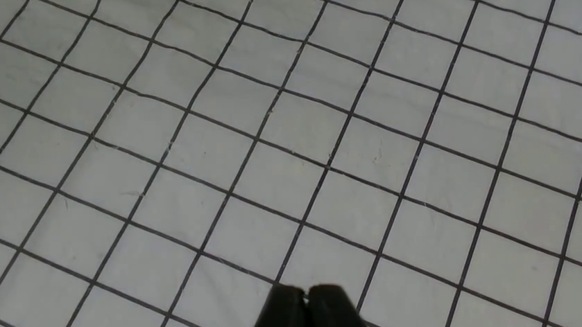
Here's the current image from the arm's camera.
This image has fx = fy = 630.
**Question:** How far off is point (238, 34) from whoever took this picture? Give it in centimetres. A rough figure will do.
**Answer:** 43 centimetres, roughly.

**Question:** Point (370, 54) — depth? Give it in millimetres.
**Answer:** It's roughly 424 millimetres from the lens.

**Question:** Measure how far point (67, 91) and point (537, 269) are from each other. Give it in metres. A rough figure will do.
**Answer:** About 0.31 metres.

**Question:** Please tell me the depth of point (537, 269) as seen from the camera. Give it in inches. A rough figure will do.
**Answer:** That's 14 inches.

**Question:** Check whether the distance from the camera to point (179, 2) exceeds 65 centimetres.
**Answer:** no

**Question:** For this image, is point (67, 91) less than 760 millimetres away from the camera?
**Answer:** yes

